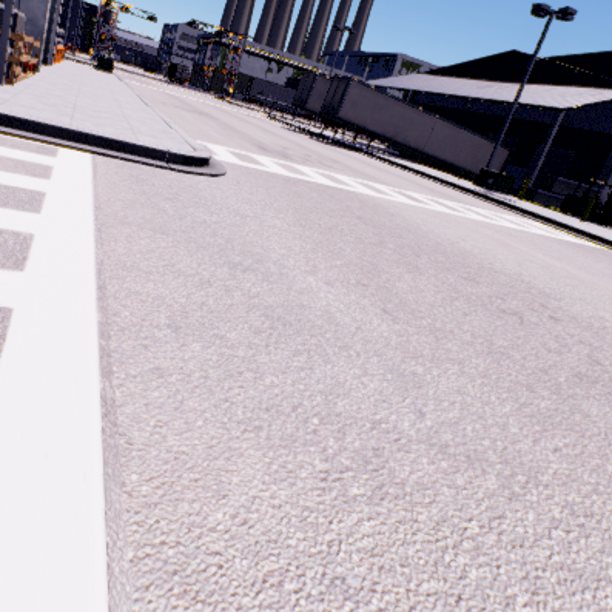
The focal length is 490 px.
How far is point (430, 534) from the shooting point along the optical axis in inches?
99.1

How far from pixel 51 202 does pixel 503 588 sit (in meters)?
4.88

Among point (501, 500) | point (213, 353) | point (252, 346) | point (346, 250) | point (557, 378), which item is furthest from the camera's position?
point (346, 250)

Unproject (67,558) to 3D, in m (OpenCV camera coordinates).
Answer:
(-0.83, 0.86, 1.72)

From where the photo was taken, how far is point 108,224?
4.84m

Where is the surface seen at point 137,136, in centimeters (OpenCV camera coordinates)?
(-341, -344, 925)

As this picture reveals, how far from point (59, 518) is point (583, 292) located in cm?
953

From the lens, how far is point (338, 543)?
7.39 ft

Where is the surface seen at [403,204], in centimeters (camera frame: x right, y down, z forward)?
(255, -286, 1367)

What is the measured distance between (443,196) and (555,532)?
1801 cm

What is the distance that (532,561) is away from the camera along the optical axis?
2607mm

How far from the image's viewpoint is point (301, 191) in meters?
10.5

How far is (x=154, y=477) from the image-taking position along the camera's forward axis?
7.14ft

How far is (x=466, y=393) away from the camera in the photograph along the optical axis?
13.2 ft

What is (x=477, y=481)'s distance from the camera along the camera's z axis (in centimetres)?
303

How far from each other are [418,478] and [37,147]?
23.4 feet

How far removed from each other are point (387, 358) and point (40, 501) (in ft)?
9.19

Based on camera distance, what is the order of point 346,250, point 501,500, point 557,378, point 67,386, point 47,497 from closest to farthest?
point 47,497 < point 67,386 < point 501,500 < point 557,378 < point 346,250

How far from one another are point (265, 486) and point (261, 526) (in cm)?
23

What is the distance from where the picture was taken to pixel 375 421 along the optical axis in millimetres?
3213

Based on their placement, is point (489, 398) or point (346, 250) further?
point (346, 250)

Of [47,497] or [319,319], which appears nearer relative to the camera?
[47,497]
